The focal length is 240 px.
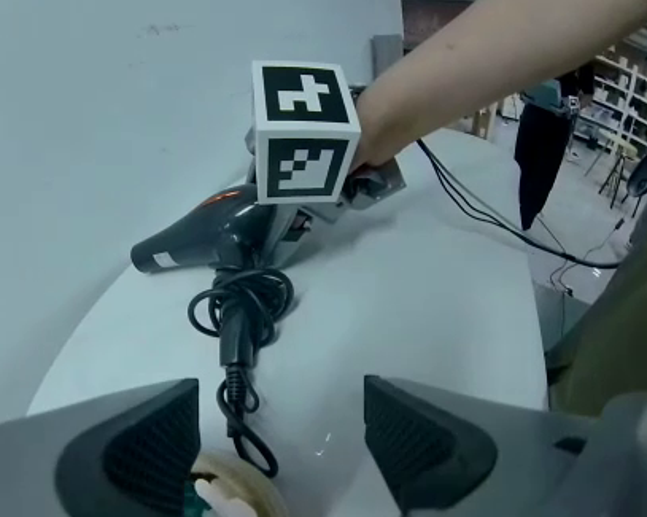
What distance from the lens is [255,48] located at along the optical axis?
414mm

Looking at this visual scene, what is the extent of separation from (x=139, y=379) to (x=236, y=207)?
212mm

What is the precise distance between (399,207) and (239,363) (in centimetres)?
30.2

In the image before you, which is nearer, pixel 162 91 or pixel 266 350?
pixel 266 350

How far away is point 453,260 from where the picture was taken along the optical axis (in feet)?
0.917

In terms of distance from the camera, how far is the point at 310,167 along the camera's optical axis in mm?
159

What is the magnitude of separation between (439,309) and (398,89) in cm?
20.0

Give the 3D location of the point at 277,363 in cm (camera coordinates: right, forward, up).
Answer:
(-3.9, 20.0, -9.4)

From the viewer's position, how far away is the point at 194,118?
0.353m

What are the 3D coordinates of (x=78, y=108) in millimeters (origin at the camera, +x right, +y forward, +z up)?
(-308, 184, 205)

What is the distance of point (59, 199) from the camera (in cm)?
19.7

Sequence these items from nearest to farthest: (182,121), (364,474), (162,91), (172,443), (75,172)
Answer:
(172,443) < (364,474) < (75,172) < (162,91) < (182,121)

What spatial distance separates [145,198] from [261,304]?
11.53 inches

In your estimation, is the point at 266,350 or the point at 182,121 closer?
the point at 266,350

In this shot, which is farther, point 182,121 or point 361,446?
point 182,121

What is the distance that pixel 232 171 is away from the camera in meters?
0.471

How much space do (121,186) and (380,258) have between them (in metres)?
0.384

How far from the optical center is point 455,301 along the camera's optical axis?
0.240 meters

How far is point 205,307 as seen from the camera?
25.0 cm

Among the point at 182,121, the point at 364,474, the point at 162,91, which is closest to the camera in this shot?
the point at 364,474

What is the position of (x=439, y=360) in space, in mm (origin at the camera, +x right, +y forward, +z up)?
(105, 199, -88)

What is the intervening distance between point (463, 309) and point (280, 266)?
0.677 feet

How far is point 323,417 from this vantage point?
167 mm
